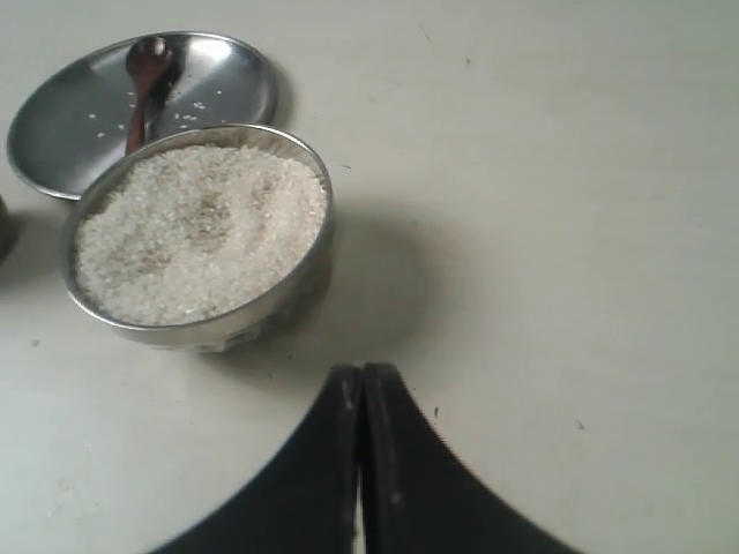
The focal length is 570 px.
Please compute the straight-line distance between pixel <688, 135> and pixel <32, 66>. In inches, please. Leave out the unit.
21.4
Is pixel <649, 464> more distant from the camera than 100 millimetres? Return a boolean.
true
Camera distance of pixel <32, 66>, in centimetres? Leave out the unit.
52.6
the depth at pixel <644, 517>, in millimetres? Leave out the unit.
238
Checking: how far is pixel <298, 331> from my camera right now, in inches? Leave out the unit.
12.4
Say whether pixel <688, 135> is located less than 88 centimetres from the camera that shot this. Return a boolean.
true
